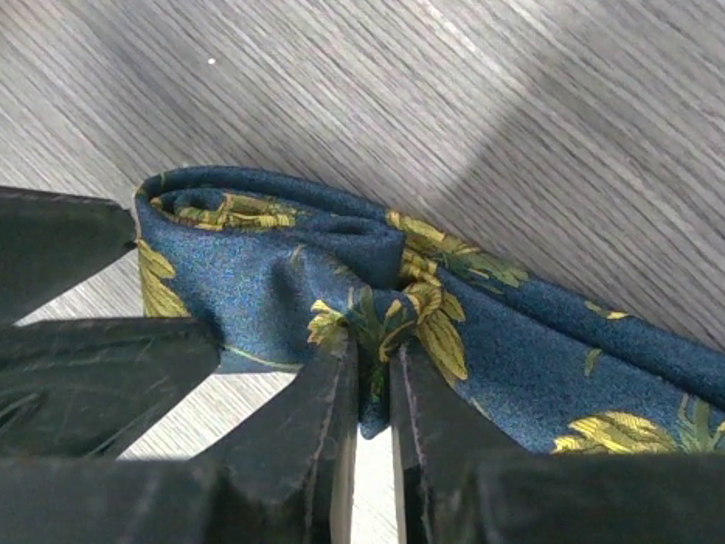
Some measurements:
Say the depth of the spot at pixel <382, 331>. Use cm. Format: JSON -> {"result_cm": 13.0}
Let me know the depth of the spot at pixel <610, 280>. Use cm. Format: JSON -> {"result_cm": 12.9}
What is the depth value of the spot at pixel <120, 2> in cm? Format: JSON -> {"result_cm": 16.3}
